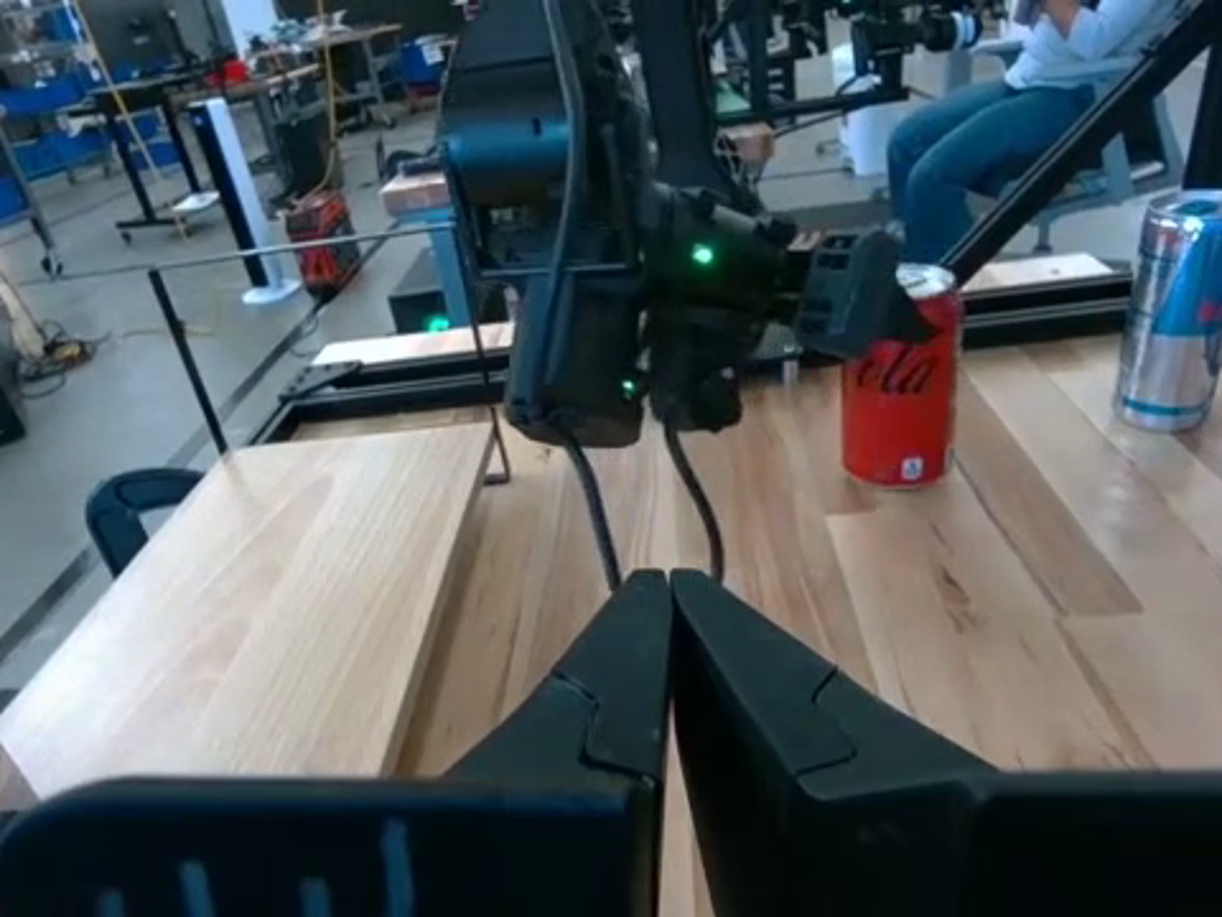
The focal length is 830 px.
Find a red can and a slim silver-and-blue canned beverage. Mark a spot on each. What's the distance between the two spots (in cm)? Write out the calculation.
Red can: at (899, 383), depth ≈ 46.9 cm
Slim silver-and-blue canned beverage: at (1197, 230), depth ≈ 44.6 cm
Offset across the image ≈ 17.6 cm
Depth offset = 46.9 - 44.6 = 2.3 cm
Straight-line distance = √(offset across the image² + depth offset²) = √(17.6² + 2.3²) = 17.7 cm
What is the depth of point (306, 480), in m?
0.532
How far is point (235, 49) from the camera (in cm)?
430.2
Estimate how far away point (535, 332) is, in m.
0.338
